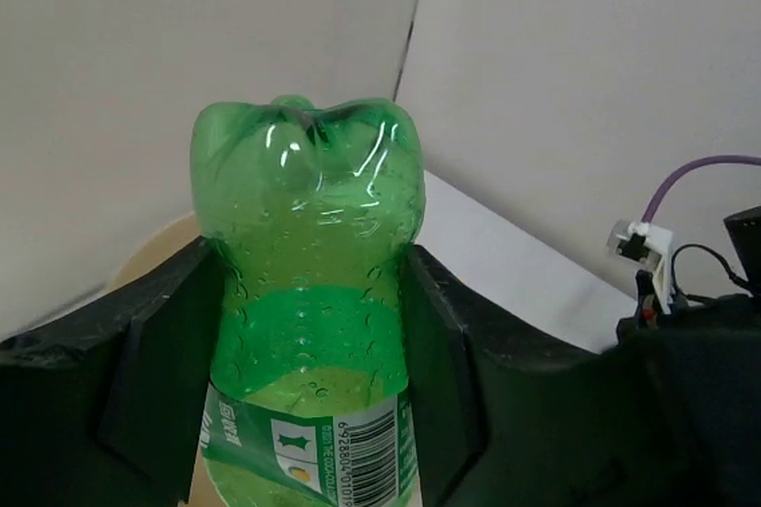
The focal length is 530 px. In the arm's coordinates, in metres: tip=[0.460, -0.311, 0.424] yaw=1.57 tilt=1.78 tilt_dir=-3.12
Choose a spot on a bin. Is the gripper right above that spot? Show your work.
Bin: at (151, 254)
Where the gripper would land: (311, 254)
Offset right in the picture ≈ -0.098 m
Offset up in the picture ≈ 0.147 m
Picture right, in the arm's axes = (cos(yaw), sin(yaw)) = (cos(1.57), sin(1.57)) = (0.001, 1.000)
Picture up, in the arm's axes = (-sin(yaw), cos(yaw)) = (-1.000, 0.001)
Move = offset right * picture right + offset up * picture up = -0.098 * (0.001, 1.000) + 0.147 * (-1.000, 0.001) = (-0.147, -0.098) m
Target = tip + move = (0.460, -0.311) + (-0.147, -0.098) = (0.313, -0.409) m
Distance to move = sqrt((-0.147)^2 + (-0.098)^2) = 0.177 m
Lined up (within 0.02 m)? 0.177 >= 0.02, so no
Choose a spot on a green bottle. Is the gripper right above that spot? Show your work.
Green bottle: at (306, 272)
Where the gripper would land: (311, 254)
Offset right in the picture ≈ -0.002 m
Offset up in the picture ≈ -0.021 m
Picture right, in the arm's axes = (cos(yaw), sin(yaw)) = (cos(1.57), sin(1.57)) = (0.001, 1.000)
Picture up, in the arm's axes = (-sin(yaw), cos(yaw)) = (-1.000, 0.001)
Move = offset right * picture right + offset up * picture up = -0.002 * (0.001, 1.000) + (-0.021) * (-1.000, 0.001) = (0.021, -0.002) m
Target = tip + move = (0.460, -0.311) + (0.021, -0.002) = (0.481, -0.313) m
Distance to move = sqrt(0.021^2 + (-0.002)^2) = 0.021 m
Lined up (within 0.02 m)? 0.021 >= 0.02, so no
